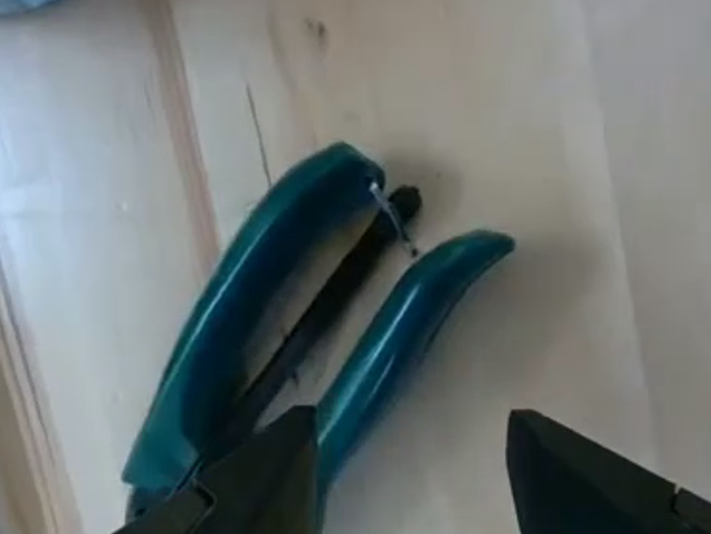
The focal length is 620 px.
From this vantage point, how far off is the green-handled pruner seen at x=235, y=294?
~0.139 metres
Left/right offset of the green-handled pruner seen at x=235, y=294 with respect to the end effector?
0.038 metres left
